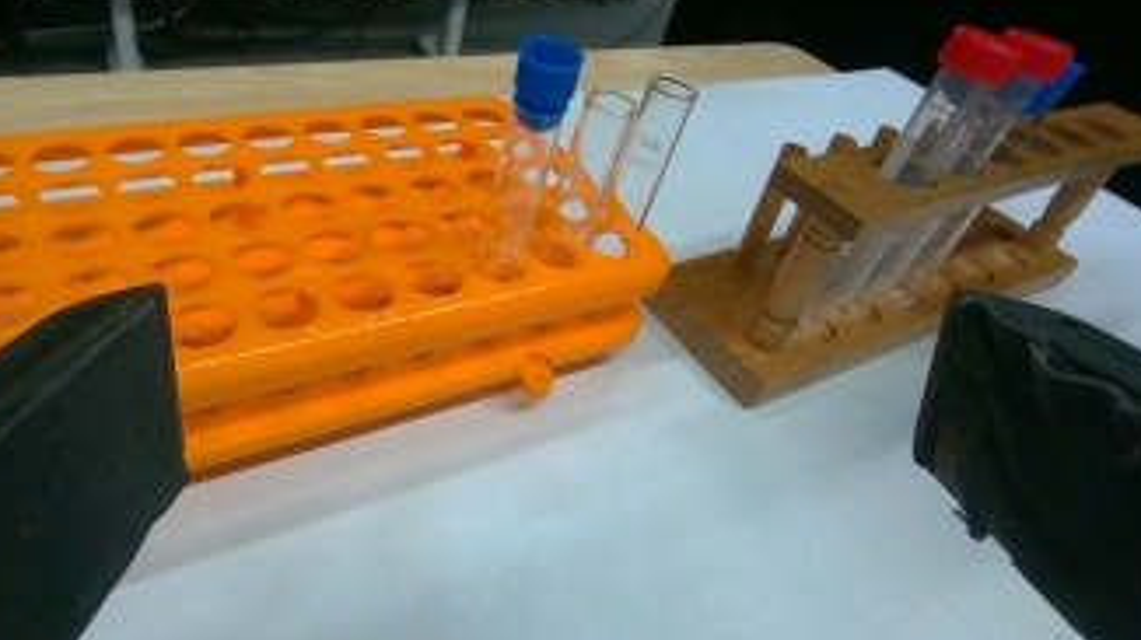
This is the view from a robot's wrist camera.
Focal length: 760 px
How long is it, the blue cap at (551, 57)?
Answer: 2.3 cm
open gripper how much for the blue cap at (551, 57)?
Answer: 1.5 cm
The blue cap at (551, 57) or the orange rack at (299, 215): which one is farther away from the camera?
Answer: The orange rack
